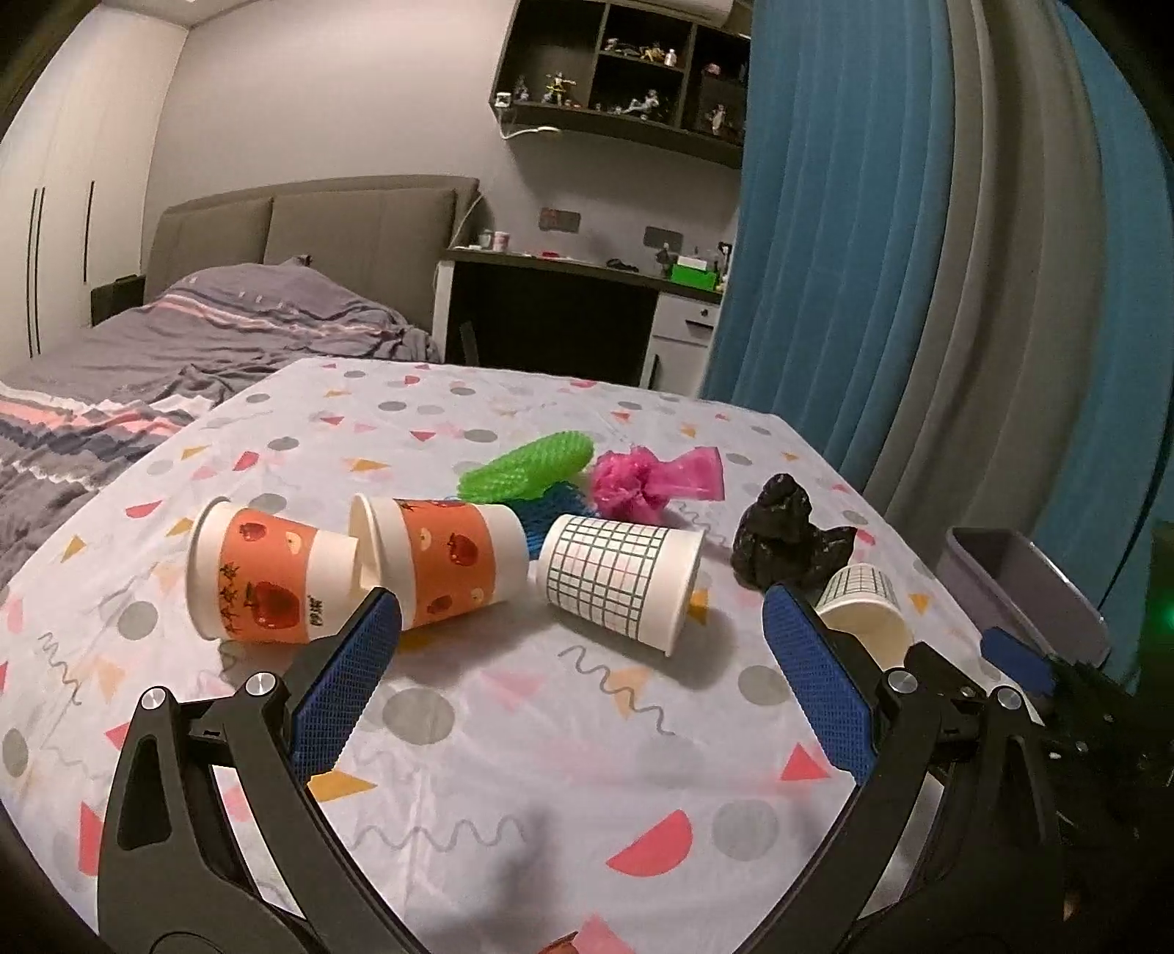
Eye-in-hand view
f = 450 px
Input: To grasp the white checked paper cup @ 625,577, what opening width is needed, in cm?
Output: My estimate is 5.3 cm.
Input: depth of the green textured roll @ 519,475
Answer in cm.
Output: Roughly 28.5 cm from the viewpoint.
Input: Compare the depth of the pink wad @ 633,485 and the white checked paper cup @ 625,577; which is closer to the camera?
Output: It looks like the white checked paper cup is nearer.
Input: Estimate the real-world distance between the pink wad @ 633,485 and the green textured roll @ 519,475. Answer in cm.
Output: Roughly 8.3 cm.
